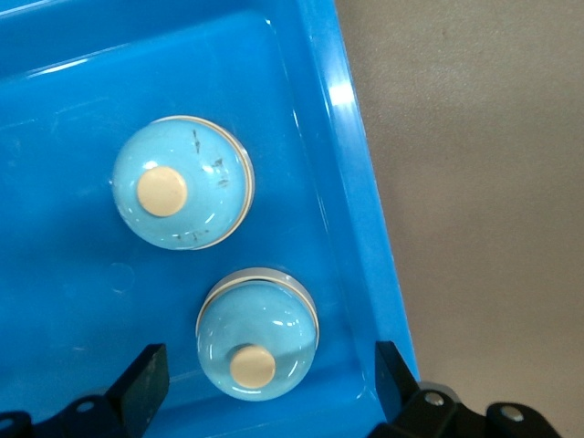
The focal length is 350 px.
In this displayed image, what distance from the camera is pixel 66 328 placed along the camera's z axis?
0.636ft

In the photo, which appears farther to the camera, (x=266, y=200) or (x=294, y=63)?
(x=266, y=200)

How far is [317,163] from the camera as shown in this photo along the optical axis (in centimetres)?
17.5

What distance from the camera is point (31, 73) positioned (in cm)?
16.8

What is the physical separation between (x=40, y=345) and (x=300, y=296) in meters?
0.15

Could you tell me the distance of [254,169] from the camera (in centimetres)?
18.1

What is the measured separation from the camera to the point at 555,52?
176mm

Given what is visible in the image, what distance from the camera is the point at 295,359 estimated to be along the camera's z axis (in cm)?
16.3

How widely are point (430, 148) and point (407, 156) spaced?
0.041ft

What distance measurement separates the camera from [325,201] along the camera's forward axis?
0.18 m

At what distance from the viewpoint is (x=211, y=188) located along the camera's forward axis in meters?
0.15

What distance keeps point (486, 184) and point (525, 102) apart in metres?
0.04

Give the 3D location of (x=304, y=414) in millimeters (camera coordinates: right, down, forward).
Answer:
(6, 113, 204)

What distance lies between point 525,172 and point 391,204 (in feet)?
0.24

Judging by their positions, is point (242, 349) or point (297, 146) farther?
point (297, 146)

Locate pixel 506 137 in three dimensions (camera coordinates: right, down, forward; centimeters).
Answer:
(11.1, -4.3, 18.3)
